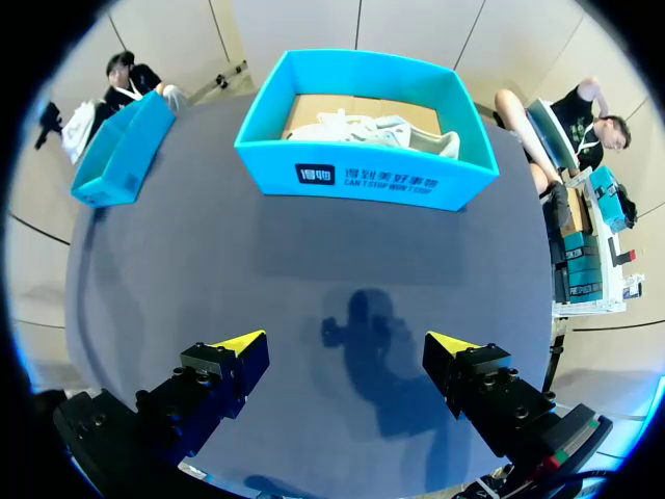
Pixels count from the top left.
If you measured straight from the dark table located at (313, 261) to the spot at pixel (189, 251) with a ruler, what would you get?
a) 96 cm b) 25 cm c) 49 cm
b
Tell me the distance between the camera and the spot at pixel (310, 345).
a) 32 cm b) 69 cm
a
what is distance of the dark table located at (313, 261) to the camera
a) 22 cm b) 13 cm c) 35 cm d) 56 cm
c
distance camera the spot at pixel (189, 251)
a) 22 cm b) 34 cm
b
